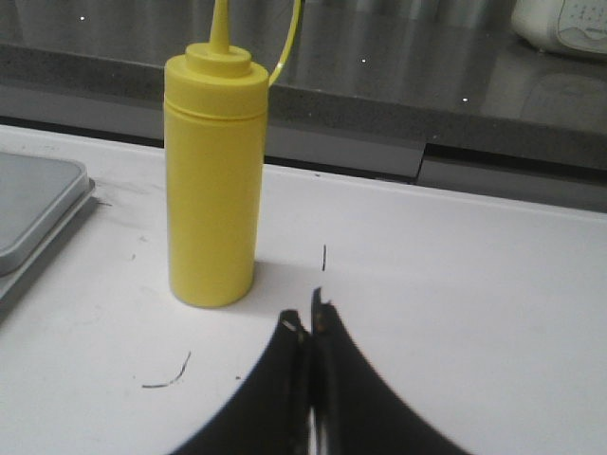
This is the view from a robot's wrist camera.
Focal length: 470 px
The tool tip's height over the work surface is 0.149 meters.
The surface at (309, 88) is 0.096 meters above the work surface.
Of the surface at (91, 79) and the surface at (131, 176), the surface at (131, 176) is lower.
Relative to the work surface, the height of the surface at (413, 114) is 0.086 meters.
